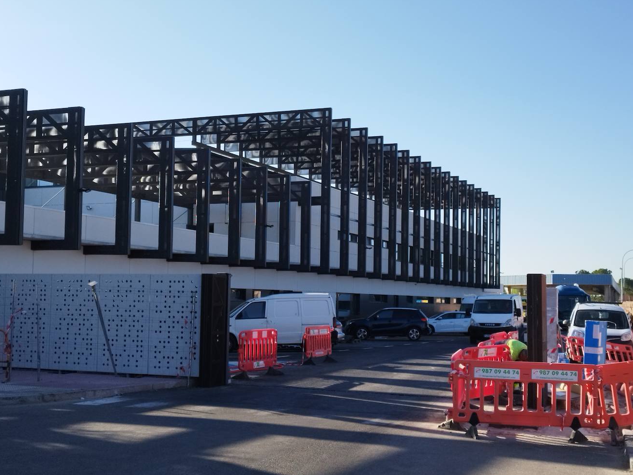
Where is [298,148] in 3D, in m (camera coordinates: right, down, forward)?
(-1.10, -5.32, 42.68)

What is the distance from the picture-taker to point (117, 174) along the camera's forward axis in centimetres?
2564

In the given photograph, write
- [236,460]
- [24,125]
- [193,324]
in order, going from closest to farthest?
[236,460], [193,324], [24,125]

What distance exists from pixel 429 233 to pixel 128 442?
54.5 m

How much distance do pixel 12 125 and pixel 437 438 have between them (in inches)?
630

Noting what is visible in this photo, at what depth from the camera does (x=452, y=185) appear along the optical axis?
68.1 m

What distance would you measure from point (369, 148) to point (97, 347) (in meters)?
35.5

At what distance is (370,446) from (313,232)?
35.7m

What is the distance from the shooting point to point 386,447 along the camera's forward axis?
933 cm

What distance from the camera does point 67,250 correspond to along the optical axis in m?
24.6

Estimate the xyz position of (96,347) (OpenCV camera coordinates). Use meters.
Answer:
(-5.30, 2.65, 17.18)

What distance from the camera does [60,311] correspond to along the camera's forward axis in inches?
699

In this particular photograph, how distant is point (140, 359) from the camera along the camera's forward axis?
16.7m

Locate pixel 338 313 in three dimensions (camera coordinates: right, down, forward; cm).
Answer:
(148, 513, 4826)

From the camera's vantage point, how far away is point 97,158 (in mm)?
32719

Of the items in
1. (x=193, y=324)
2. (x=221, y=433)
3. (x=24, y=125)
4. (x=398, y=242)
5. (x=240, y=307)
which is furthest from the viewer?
(x=398, y=242)

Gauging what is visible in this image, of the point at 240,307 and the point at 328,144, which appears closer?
the point at 240,307

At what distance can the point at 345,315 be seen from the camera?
49.2 m

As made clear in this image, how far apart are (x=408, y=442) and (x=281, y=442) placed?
5.73 ft

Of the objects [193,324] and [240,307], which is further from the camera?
[240,307]

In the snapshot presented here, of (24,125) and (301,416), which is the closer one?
(301,416)

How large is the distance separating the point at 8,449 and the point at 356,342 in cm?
2798

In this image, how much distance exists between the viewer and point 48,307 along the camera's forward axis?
58.7 feet
